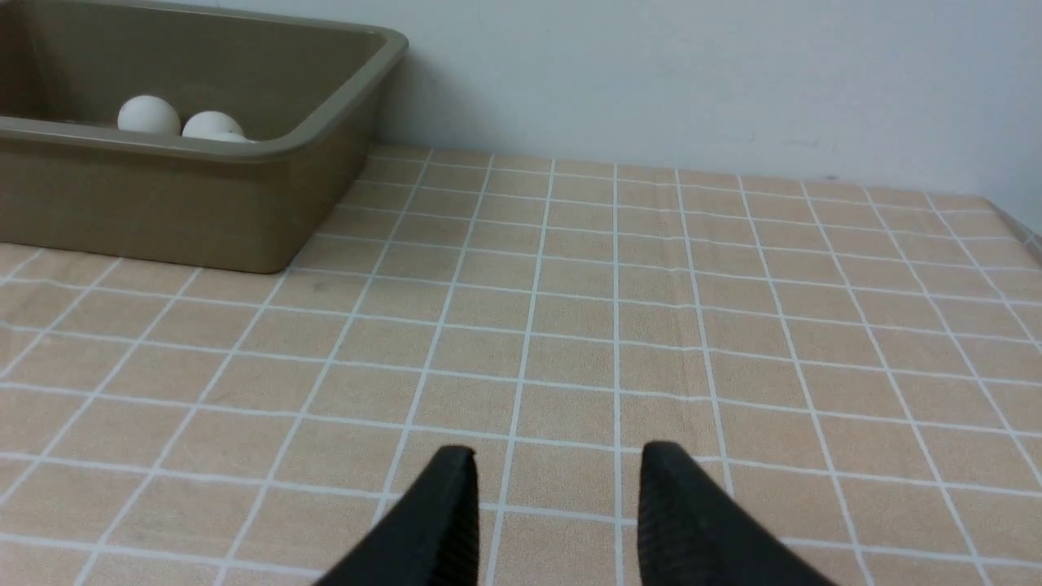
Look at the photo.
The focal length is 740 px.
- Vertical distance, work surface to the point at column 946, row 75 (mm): 92
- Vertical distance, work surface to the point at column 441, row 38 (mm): 85
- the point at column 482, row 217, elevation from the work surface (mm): 0
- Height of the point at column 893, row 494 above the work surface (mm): 0
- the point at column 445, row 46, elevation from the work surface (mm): 79
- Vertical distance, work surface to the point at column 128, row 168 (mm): 72
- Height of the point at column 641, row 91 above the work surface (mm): 59
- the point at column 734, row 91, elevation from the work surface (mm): 66
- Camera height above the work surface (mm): 247
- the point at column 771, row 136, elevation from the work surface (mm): 34
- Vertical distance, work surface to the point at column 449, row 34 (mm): 88
